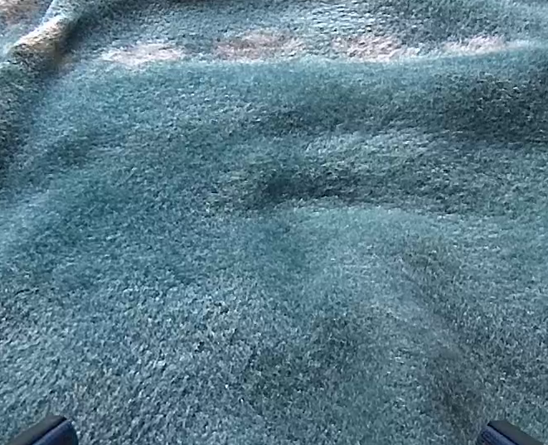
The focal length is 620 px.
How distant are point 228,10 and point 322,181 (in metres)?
0.210

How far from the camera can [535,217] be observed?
246 mm

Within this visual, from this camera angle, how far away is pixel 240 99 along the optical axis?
1.031 ft

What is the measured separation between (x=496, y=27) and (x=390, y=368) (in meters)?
0.317

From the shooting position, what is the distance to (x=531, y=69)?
1.059 ft

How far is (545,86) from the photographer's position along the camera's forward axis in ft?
1.031

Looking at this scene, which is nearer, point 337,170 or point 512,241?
point 512,241

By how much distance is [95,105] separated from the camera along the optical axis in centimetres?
31.9

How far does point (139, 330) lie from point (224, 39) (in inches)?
9.64

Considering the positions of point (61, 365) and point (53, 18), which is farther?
point (53, 18)

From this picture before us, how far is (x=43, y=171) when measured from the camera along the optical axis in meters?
0.279

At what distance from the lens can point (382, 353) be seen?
0.548 feet

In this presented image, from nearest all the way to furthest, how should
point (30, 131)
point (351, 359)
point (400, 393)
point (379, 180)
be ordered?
point (400, 393) → point (351, 359) → point (379, 180) → point (30, 131)

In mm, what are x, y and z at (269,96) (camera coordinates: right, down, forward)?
(-2, -65, 314)

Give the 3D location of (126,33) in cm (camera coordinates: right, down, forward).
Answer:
(-10.0, -13.0, 40.2)

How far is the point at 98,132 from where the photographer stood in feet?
0.981

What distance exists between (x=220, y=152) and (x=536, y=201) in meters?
0.143

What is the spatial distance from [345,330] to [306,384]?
2.0 cm

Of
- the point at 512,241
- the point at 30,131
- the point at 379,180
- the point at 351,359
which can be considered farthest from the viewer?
the point at 30,131

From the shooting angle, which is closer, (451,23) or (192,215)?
(192,215)

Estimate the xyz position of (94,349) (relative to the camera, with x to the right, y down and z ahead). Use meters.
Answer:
(-0.058, 0.040, 0.191)

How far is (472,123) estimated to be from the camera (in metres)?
0.295

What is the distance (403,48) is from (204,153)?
0.173 meters
